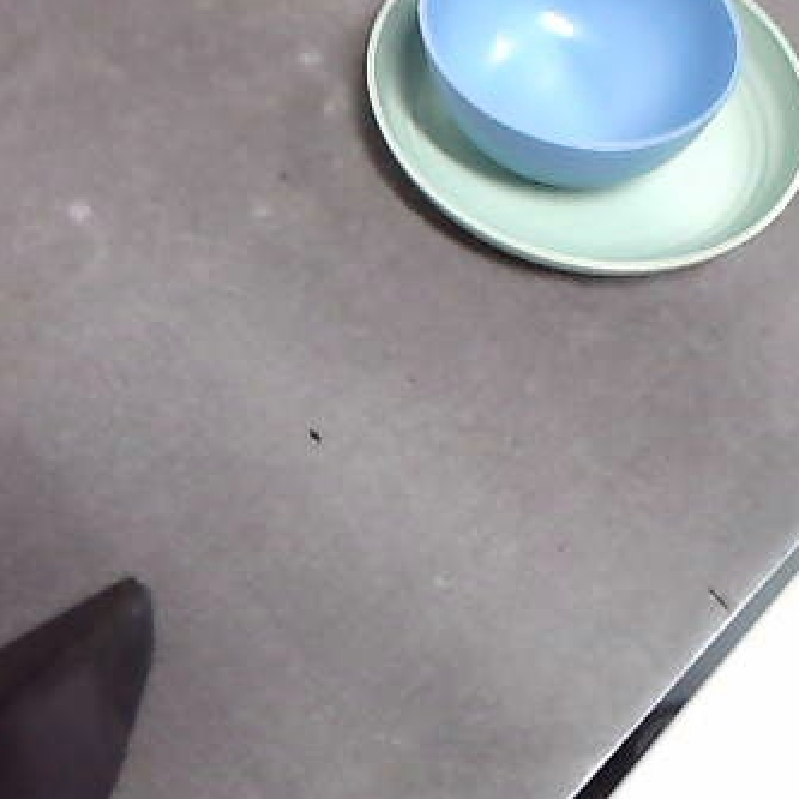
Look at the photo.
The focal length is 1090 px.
Looking down the gripper's axis, the fingertips are behind the plate at x=737, y=173 by 0.388 metres.
Relative to the gripper, the bowl at x=581, y=41 is on the right.
To line the gripper up with the plate at x=737, y=173, it needs to move 0.083 metres right.
Viewed through the wrist-mounted camera, the bowl at x=581, y=41 is displaced vertically from the gripper's boresight by 0.024 metres up.
The approach depth from the fingertips to the bowl at x=581, y=41 is about 0.421 metres.
